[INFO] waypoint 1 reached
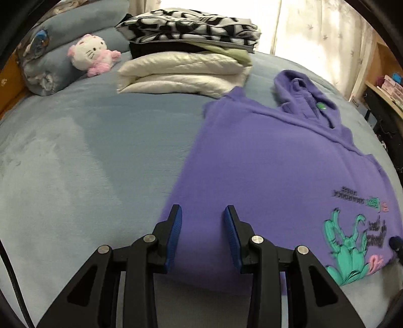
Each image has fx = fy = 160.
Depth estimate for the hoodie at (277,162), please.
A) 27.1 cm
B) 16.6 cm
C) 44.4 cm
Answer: B)
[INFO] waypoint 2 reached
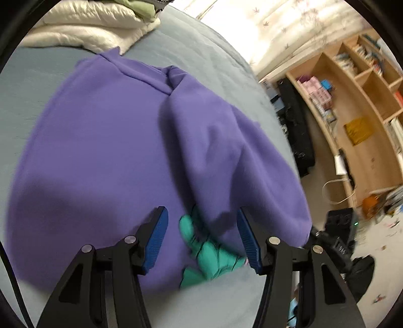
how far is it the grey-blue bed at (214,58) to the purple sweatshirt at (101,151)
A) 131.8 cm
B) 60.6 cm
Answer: B)
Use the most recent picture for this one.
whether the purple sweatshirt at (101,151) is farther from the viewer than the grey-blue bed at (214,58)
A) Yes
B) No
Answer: B)
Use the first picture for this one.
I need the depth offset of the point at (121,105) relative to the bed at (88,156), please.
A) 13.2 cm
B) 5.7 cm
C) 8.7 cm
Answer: C)
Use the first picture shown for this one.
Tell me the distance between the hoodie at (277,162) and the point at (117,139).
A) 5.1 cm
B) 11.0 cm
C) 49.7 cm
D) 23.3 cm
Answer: D)
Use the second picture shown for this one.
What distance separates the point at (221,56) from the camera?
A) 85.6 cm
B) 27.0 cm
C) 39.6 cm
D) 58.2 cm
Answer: D)
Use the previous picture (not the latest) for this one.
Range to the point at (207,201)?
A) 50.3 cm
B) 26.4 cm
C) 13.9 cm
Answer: C)
